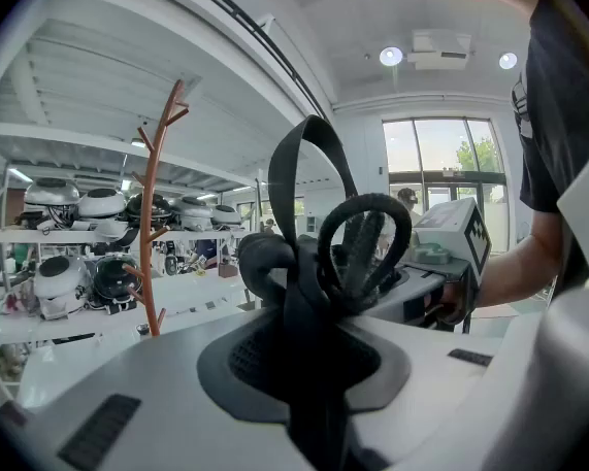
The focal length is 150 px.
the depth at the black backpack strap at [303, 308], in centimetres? It's roughly 8.9 centimetres from the lens.
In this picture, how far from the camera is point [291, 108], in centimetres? The camera is 156.0 centimetres from point [291, 108].
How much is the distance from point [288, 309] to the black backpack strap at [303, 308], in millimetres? Somewhere around 9 millimetres.
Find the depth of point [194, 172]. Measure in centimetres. I'd say 100.5 centimetres.
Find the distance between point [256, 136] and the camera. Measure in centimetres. It's about 227.7 centimetres away.
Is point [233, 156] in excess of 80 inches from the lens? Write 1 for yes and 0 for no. 1
